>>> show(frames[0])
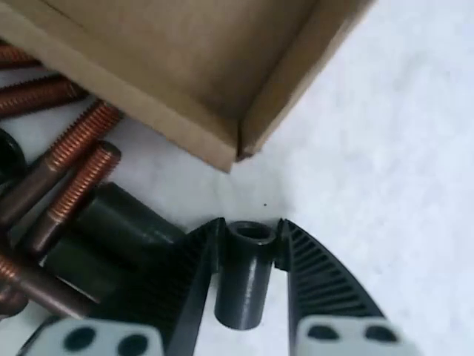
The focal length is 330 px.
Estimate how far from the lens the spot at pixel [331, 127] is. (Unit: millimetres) 118
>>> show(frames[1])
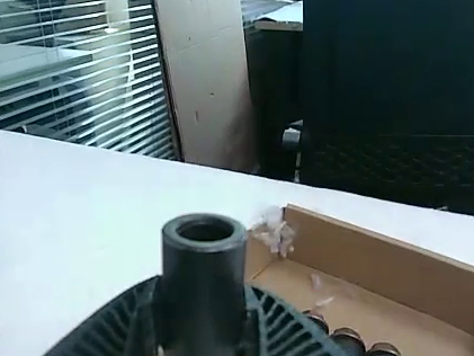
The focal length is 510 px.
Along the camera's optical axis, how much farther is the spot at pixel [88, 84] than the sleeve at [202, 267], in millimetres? 958
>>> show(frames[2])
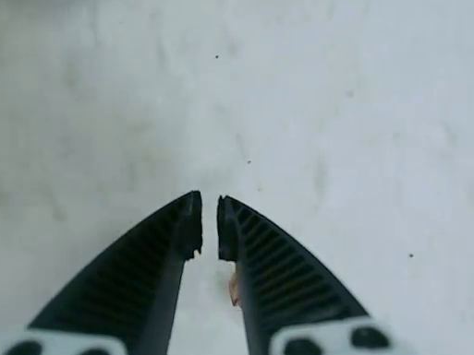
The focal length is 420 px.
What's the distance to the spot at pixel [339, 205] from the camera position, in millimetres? 177
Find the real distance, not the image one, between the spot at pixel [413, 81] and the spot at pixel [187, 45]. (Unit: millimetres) 98
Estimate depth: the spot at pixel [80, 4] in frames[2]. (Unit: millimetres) 168
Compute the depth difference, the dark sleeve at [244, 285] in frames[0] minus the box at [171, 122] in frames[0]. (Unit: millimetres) 43
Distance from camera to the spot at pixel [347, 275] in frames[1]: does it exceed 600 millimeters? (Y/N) N
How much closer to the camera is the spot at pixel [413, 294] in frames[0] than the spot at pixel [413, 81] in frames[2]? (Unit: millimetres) 41
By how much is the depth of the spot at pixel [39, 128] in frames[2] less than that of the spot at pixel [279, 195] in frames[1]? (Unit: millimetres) 263
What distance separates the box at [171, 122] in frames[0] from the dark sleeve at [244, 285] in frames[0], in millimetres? 67
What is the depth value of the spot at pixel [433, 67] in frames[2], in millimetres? 179
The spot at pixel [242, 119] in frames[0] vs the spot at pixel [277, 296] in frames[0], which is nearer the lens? spot at pixel [242, 119] in frames[0]
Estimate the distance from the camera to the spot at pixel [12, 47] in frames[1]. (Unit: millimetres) 1106
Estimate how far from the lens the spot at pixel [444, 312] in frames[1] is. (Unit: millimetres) 271
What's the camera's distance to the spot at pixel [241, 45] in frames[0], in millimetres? 108
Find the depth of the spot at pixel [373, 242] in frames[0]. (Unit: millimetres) 130
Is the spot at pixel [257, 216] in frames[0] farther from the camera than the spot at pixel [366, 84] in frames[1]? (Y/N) N
